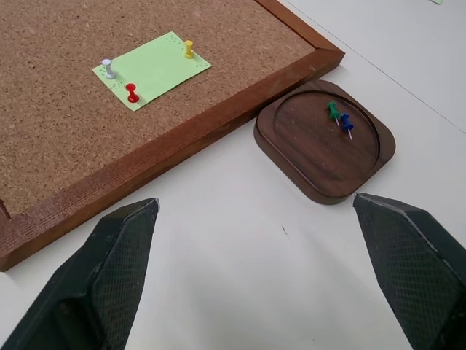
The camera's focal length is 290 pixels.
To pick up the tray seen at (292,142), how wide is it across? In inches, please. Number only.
3.4
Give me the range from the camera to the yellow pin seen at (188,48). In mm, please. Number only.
223
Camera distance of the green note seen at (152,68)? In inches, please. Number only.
8.6
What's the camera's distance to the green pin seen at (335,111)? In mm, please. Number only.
219
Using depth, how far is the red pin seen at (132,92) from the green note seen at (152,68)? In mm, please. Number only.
34
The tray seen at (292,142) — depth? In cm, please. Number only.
20.5
